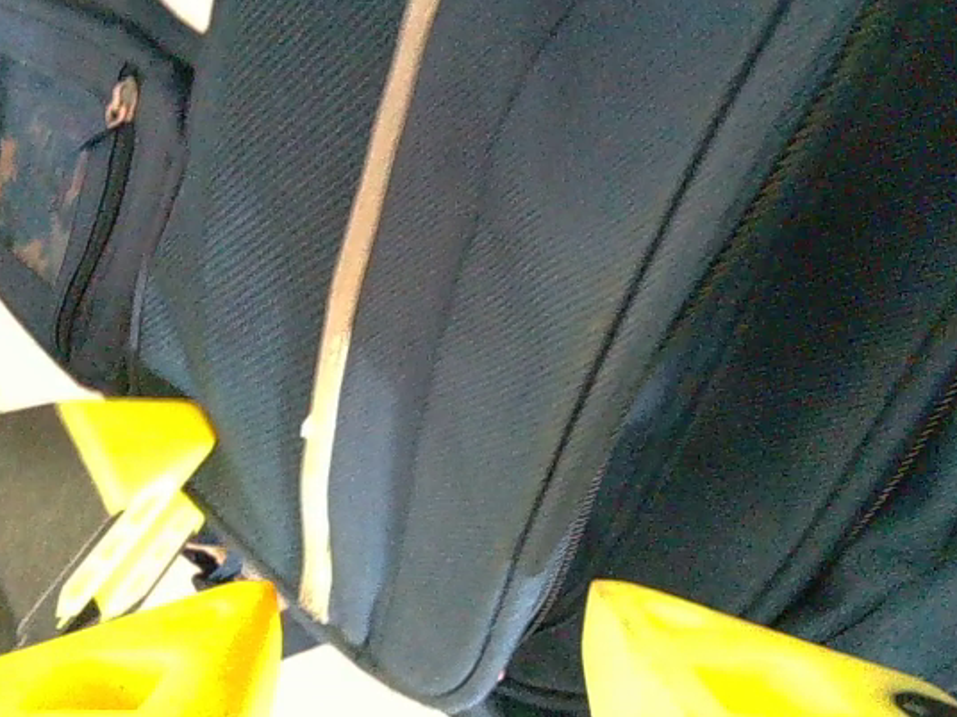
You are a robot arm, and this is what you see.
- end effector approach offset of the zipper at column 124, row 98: 17.1 cm
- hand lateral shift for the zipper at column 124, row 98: Left: 10.1 cm
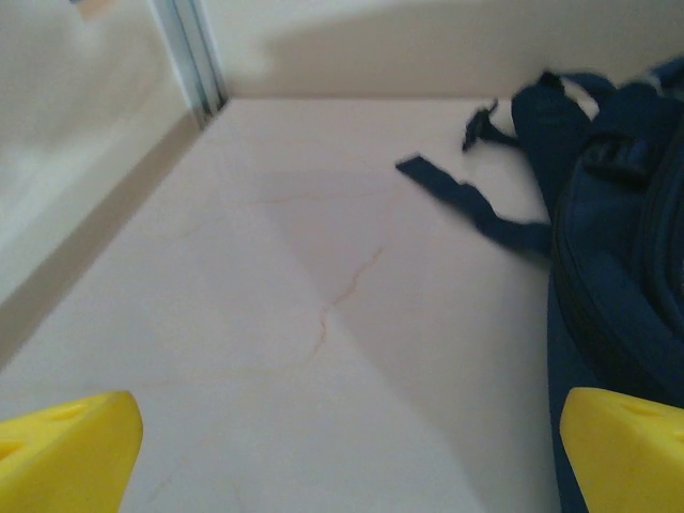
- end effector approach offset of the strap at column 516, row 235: 18.5 cm
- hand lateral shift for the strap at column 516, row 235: Right: 11.0 cm
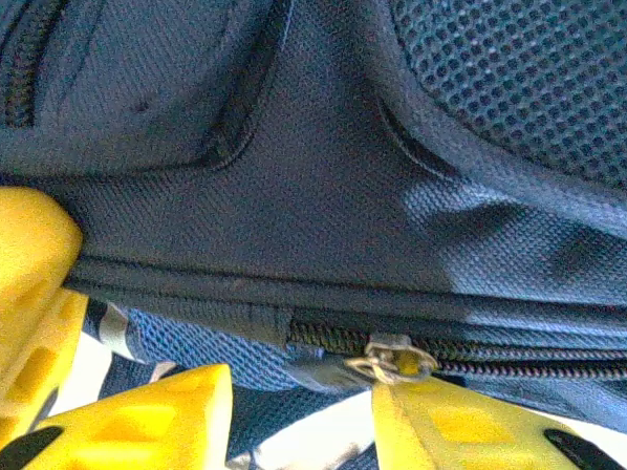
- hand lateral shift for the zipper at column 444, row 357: Right: 2.7 cm
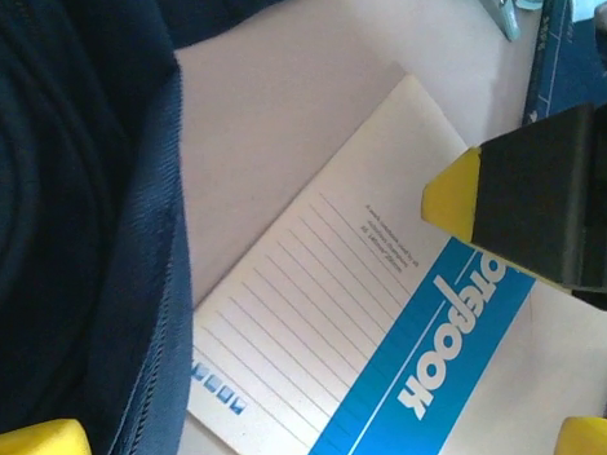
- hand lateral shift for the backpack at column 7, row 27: Left: 7.6 cm
